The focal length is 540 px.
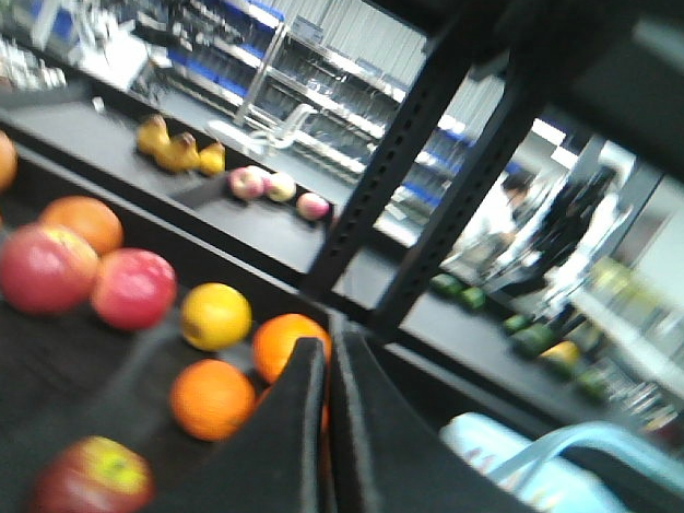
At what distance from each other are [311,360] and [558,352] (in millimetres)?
1556

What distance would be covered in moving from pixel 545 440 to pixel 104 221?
54.6cm

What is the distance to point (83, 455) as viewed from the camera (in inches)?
13.82

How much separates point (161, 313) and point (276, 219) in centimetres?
79.7

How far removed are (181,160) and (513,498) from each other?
126.6cm

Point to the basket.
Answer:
(538, 478)

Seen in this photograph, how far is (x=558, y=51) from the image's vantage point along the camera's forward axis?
684 mm

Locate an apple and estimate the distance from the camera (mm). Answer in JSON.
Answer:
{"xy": [93, 478], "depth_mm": 341}

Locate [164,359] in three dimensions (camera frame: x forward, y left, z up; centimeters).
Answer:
(62.2, 20.4, -11.8)

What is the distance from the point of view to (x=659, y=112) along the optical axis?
0.811 m

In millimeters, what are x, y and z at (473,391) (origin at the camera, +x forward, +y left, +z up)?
(876, -209, -213)

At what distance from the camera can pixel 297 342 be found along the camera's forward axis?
12.0 centimetres

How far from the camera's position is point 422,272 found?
0.826 meters

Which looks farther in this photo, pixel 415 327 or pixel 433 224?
pixel 415 327

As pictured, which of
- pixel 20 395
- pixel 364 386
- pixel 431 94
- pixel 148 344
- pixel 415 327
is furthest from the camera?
pixel 415 327

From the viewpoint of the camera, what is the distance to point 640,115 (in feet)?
2.819

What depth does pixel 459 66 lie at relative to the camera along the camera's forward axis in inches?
30.03

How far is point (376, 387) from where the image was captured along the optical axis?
9.0 cm

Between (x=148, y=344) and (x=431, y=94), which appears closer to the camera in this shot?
(x=148, y=344)
